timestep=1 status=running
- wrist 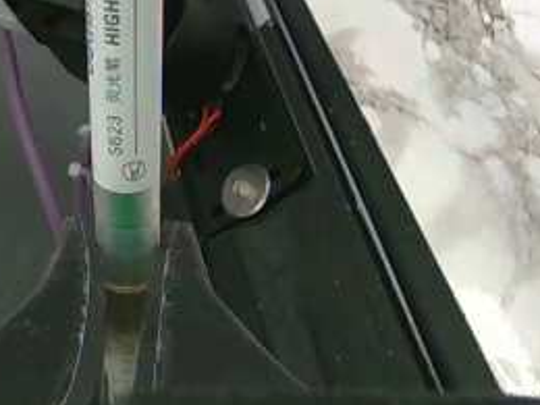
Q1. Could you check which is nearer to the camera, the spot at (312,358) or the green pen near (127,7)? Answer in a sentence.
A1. Between the green pen near (127,7) and the spot at (312,358), the nearer to the camera turns out to be the green pen near (127,7).

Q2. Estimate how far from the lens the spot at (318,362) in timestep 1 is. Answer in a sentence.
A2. The spot at (318,362) in timestep 1 lies at roughly 376 mm from the camera.

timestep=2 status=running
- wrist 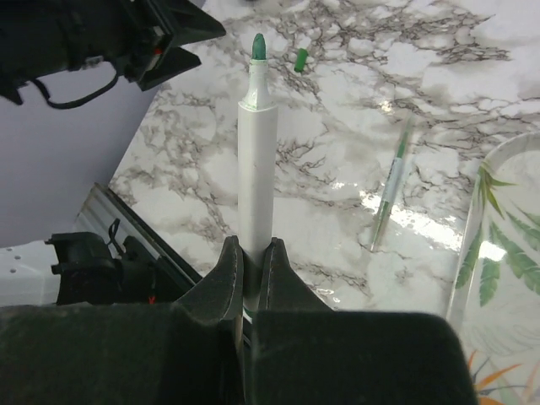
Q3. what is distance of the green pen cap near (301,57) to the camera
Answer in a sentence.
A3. The camera is separated from the green pen cap near (301,57) by 463 mm.

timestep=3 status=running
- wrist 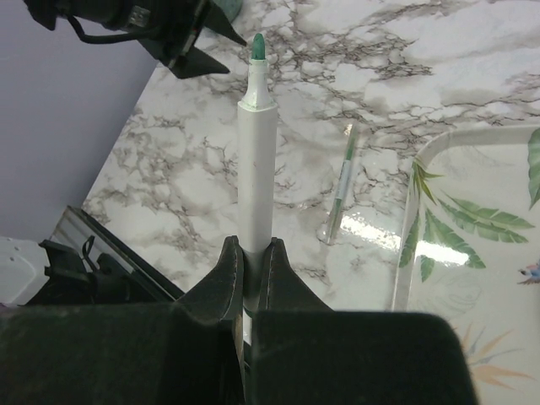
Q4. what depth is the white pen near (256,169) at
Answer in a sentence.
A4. In camera coordinates, the white pen near (256,169) has a depth of 106 mm.

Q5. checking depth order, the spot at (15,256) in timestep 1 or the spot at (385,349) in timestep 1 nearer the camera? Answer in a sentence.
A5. When the spot at (15,256) in timestep 1 and the spot at (385,349) in timestep 1 are compared by distance to the camera, the closer is the spot at (385,349) in timestep 1.

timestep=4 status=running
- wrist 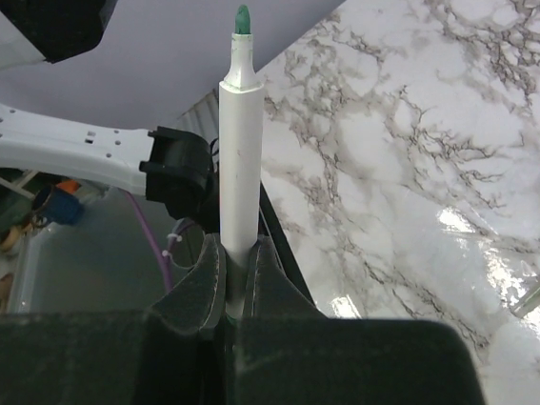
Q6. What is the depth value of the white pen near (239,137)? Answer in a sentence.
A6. Relative to the camera, the white pen near (239,137) sits at a depth of 105 mm.

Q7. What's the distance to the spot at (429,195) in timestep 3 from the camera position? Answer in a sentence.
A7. The range from the camera to the spot at (429,195) in timestep 3 is 335 mm.

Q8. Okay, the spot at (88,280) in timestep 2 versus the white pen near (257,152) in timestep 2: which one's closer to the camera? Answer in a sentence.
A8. Comparing the spot at (88,280) in timestep 2 and the white pen near (257,152) in timestep 2, the smaller distance from the camera belongs to the white pen near (257,152) in timestep 2.

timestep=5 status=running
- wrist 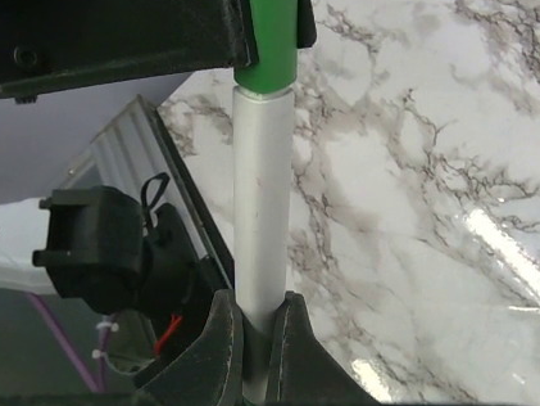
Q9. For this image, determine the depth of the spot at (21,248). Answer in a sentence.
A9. The camera sees the spot at (21,248) at a depth of 367 mm.

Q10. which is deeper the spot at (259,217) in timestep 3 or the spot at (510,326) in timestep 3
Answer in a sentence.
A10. Seen from the camera, of the spot at (259,217) in timestep 3 and the spot at (510,326) in timestep 3 the further one is the spot at (510,326) in timestep 3.

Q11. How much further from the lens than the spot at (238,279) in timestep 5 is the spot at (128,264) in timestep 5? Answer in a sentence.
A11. Depth-wise, the spot at (128,264) in timestep 5 exceeds the spot at (238,279) in timestep 5 by 264 mm.

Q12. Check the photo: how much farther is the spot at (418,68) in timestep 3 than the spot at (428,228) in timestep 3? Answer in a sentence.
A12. Along the optical axis, the spot at (418,68) in timestep 3 lies beyond the spot at (428,228) in timestep 3 by 65 mm.

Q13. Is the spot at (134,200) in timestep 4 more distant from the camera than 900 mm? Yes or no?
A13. no

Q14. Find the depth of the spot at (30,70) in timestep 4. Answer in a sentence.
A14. Measured from the camera, the spot at (30,70) in timestep 4 is 583 mm away.

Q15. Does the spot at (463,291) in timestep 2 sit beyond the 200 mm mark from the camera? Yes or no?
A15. yes

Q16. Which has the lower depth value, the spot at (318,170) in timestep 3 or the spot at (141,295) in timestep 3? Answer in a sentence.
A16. Between the spot at (318,170) in timestep 3 and the spot at (141,295) in timestep 3, the one more in the foreground is the spot at (318,170) in timestep 3.

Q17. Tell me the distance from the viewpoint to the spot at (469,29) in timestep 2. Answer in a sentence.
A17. The depth of the spot at (469,29) in timestep 2 is 347 mm.

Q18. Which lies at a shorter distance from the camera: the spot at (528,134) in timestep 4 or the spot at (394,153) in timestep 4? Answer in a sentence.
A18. Between the spot at (528,134) in timestep 4 and the spot at (394,153) in timestep 4, the one closer to the camera is the spot at (528,134) in timestep 4.

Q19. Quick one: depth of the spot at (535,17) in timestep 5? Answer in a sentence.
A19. In camera coordinates, the spot at (535,17) in timestep 5 has a depth of 410 mm.

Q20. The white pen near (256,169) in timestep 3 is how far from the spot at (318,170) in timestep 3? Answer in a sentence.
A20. Between the spot at (318,170) in timestep 3 and the white pen near (256,169) in timestep 3, the distance is 318 mm.

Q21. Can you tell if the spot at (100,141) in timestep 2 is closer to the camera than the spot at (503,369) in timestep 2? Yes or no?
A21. no

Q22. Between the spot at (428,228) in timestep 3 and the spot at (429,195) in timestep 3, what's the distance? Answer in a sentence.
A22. A straight line from the spot at (428,228) in timestep 3 to the spot at (429,195) in timestep 3 would be 34 mm long.

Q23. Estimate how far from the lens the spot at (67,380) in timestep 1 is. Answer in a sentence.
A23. In camera coordinates, the spot at (67,380) in timestep 1 has a depth of 79 mm.

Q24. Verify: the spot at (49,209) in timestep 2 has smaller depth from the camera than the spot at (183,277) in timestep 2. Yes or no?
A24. no

